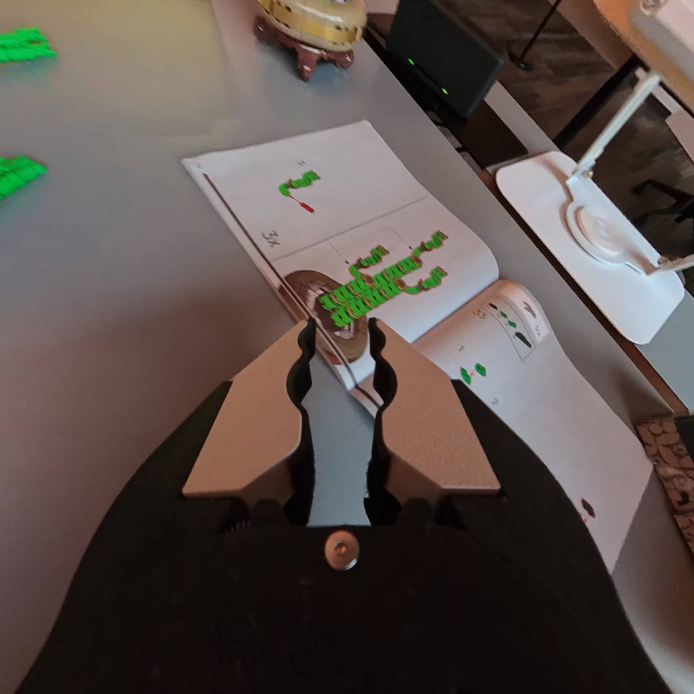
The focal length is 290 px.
1. Say how far the point at x=565, y=277 is from the point at x=562, y=471. Use inches.
about 7.4 inches
2. From the camera's point of view, which is nearer: the point at x=562, y=471 or the point at x=85, y=529?
the point at x=85, y=529
3. Measure how far the point at x=529, y=10 and the point at x=85, y=529 are from each other. Use inches.
about 182.2 inches
4. I'd like the distance from the camera to the point at x=409, y=161. Use inches.
about 11.0 inches
5. Is the distance from the camera to the point at x=44, y=184 smaller than the distance from the camera to the point at x=459, y=176?
yes
6. camera to the point at x=565, y=277 distance pls
Use inches.
about 11.4 inches
7. What's the z-distance of the point at x=529, y=10 from the camera? Use inches.
about 109.7 inches
